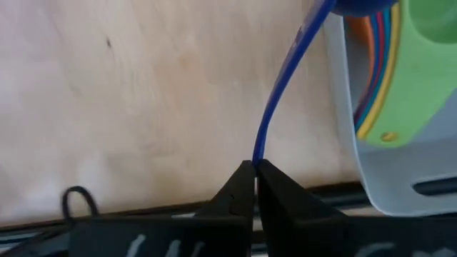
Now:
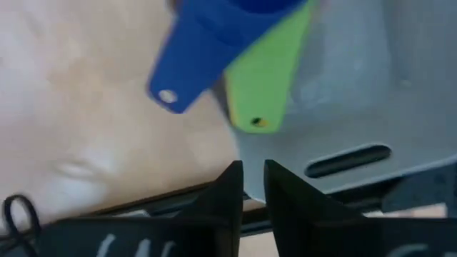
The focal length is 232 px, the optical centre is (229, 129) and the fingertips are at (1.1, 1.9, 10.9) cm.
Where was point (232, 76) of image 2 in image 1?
[391, 90]
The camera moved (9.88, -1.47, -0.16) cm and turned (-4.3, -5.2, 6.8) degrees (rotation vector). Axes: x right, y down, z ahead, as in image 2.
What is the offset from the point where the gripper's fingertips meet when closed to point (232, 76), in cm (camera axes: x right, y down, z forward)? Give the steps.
Match in image 1: (391, 90)
Lens distortion: small
Without the rotation = (391, 90) rotated by (4.3, 5.2, -6.8) degrees = (421, 46)
Disparity in x = 421 - 232 = 189 px
Pixels from centre = 421 - 229 = 192 px
Depth = (focal length · move right - pixels from centre · move ahead) / disparity = (232 · 9.88 - 192 · (-0.16)) / 189 = (2292.16 - (-30.72)) / 189 = 2322.88 / 189 = 12.3 cm
Right of the camera = (x - centre x) · depth / focal length = (232 - 229) · 12.3 / 232 = 0.2 cm
Down from the camera = (y - centre y) · depth / focal length = (76 - 129) · 12.3 / 232 = -2.8 cm
Offset = (right, down, depth) - fingertips = (0.2, -2.8, 12.3) - (1.1, 1.9, 10.9) = (-0.9, -4.7, 1.4) cm
Would closing now pinch that exact spot? no
